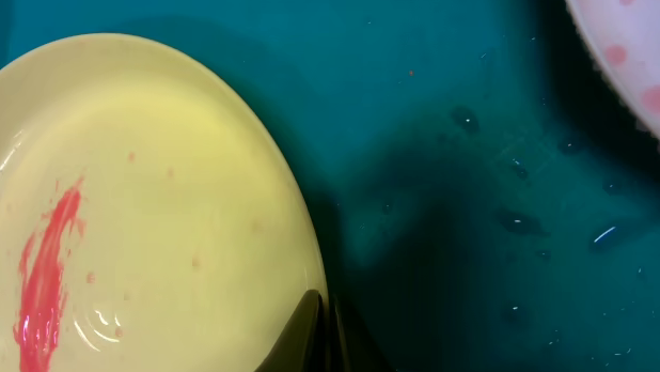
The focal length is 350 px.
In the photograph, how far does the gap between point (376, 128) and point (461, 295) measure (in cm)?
5.4

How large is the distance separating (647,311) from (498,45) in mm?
78

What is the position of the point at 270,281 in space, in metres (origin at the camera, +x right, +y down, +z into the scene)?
(-0.019, 0.030, 0.110)

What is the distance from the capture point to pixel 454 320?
0.319 feet

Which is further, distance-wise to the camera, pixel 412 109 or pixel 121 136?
pixel 121 136

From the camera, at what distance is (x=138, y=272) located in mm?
126

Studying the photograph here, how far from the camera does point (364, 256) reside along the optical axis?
10.5 centimetres

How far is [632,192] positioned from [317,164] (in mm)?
84

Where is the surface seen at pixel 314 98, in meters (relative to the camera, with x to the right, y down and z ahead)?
(-0.005, -0.028, 0.113)

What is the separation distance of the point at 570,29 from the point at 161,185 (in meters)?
0.137

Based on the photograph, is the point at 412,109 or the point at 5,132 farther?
the point at 5,132

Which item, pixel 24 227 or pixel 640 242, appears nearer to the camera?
pixel 640 242

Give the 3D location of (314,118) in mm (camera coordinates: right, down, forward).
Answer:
(-5, -22, 112)

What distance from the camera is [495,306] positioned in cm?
9.5

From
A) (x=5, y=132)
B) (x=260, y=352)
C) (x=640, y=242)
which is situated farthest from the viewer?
(x=5, y=132)

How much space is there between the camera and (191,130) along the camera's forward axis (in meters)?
0.121

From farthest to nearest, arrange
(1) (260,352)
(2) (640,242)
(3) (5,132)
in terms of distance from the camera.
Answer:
(3) (5,132) → (1) (260,352) → (2) (640,242)

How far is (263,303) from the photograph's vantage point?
0.364ft

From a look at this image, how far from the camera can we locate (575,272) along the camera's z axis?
9.0 cm

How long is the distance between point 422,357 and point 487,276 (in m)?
0.030

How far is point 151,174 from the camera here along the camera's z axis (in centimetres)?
12.6

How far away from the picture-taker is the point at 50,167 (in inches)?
5.48

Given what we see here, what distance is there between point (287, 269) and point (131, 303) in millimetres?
65
